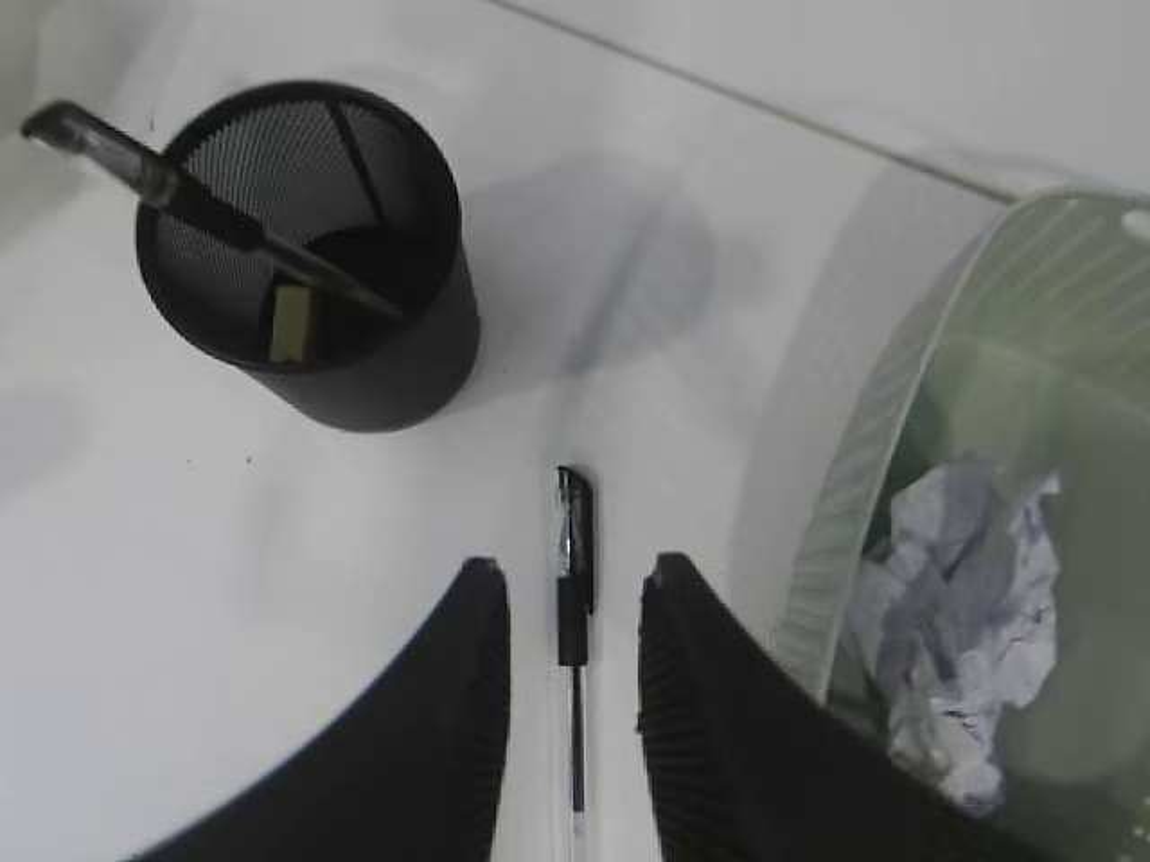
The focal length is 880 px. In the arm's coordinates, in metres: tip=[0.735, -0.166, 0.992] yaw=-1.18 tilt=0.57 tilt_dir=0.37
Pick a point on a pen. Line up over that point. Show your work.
Pen: pixel (572, 501)
Where the gripper would land: (552, 545)
Error right in the image ≈ 0.007 m
Error up in the image ≈ 0.015 m
Image right, in the arm's axes = (cos(yaw), sin(yaw)) = (cos(-1.18), sin(-1.18)) = (0.381, -0.925)
Image up, in the arm's axes = (-sin(yaw), cos(yaw)) = (0.925, 0.381)
Move = error right * image right + error up * image up = 0.007 * (0.381, -0.925) + 0.015 * (0.925, 0.381) = (0.017, -0.001) m
Goal = tip + move = (0.735, -0.166) + (0.017, -0.001) = (0.752, -0.167) m
Distance to move = sqrt(0.017^2 + (-0.001)^2) = 0.017 m
Lined up already (within 0.02 m)? 0.017 < 0.02, so yes
